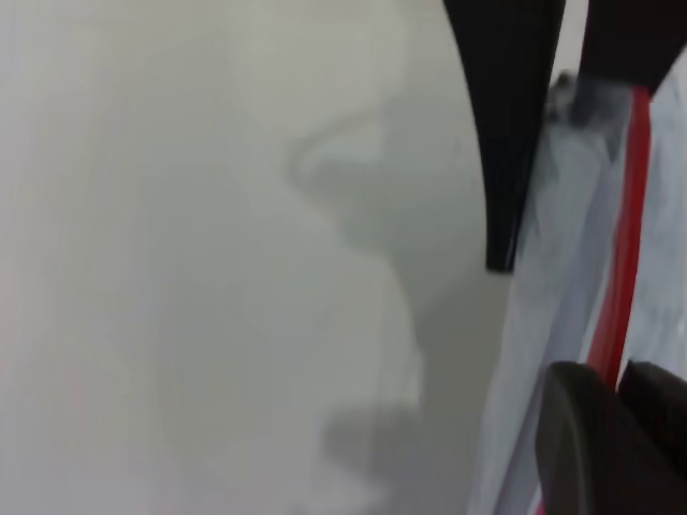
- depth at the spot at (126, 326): 339 mm
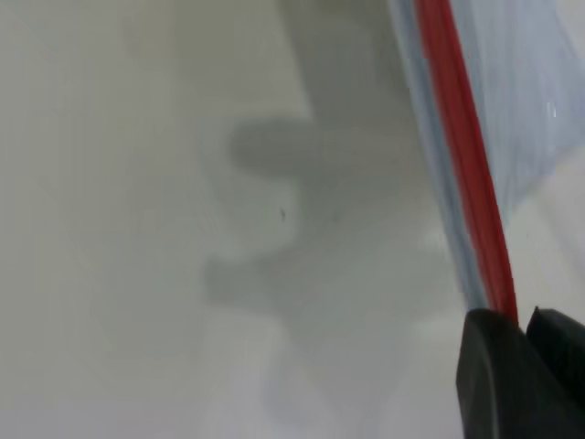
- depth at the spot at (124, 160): 278 mm
